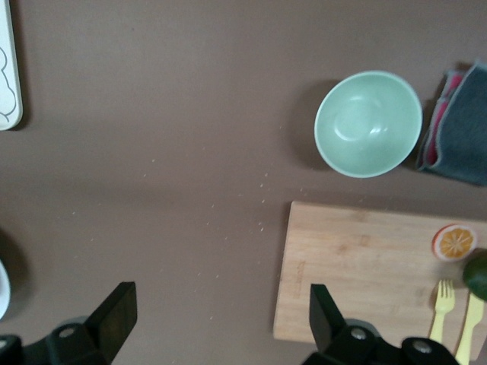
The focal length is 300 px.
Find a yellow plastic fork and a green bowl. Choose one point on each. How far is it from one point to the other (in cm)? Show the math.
Yellow plastic fork: pixel (445, 296), depth ≈ 42.9 cm
Green bowl: pixel (369, 117), depth ≈ 36.8 cm
Gap in the image plane ≈ 28.6 cm
Depth gap = 42.9 - 36.8 = 6.1 cm
Distance = √(gap in the image plane² + depth gap²) = √(28.6² + 6.1²) = 29.2 cm
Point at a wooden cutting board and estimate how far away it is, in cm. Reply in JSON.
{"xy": [379, 269], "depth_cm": 43.2}
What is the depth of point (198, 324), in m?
0.50
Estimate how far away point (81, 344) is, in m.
0.10
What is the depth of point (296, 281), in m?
0.45
